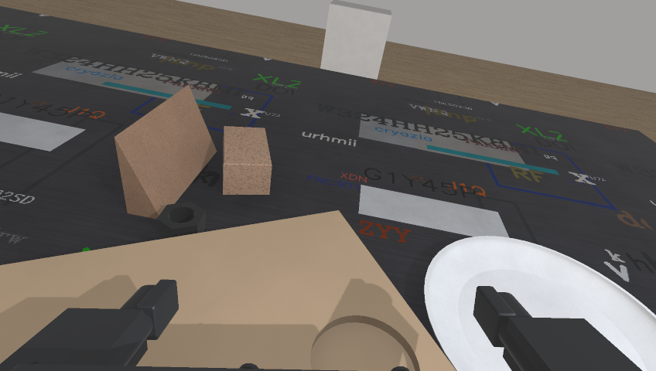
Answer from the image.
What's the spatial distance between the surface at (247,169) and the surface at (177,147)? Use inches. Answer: 2
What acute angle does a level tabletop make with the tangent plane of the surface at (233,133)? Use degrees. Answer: 0
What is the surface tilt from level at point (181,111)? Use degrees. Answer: 68
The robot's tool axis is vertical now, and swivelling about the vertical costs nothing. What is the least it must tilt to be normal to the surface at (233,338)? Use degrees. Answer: 0
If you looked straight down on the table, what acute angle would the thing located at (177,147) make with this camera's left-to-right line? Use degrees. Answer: 83
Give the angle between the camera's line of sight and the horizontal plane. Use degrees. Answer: 33
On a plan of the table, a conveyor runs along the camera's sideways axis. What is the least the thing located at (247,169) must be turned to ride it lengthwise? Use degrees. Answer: 77
